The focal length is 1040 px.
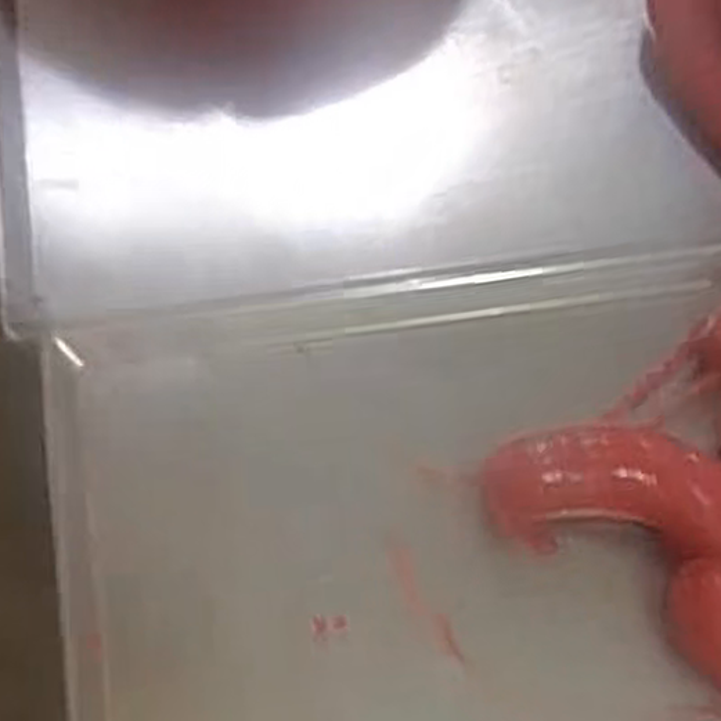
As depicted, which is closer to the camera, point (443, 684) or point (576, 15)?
point (443, 684)

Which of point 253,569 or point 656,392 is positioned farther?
point 656,392

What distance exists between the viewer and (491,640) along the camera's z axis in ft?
1.51

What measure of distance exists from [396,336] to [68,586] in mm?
201

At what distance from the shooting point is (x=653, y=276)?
1.825 ft

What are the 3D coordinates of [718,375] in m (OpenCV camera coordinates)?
(0.181, 0.008, 0.526)

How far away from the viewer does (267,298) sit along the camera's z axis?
0.54 metres

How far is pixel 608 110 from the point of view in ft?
2.14

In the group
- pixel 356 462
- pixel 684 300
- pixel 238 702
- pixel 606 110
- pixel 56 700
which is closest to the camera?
pixel 238 702

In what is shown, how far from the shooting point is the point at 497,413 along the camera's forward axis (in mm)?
514

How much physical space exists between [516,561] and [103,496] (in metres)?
0.20

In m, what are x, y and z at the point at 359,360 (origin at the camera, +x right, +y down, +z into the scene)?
(-0.001, 0.000, 0.525)

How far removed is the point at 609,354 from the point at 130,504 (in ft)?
0.82

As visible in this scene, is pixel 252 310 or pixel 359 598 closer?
pixel 359 598

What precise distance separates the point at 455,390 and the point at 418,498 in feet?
0.21

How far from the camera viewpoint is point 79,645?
0.45 meters

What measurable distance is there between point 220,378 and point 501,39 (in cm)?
29.4

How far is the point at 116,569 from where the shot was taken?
0.47 meters

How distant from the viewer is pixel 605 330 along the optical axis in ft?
1.78

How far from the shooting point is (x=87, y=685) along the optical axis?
0.44m

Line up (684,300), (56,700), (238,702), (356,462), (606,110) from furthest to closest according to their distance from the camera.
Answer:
(56,700)
(606,110)
(684,300)
(356,462)
(238,702)

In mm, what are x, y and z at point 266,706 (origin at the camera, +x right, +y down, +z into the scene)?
(-42, 153, 448)

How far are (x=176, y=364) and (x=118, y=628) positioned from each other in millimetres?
134
